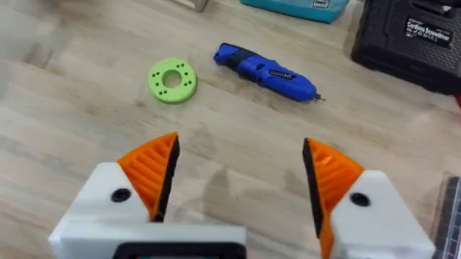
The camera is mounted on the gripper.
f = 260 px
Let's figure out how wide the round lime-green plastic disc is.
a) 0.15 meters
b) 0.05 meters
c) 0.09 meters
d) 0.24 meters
c) 0.09 meters
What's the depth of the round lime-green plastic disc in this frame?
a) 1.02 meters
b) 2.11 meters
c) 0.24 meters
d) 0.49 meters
d) 0.49 meters
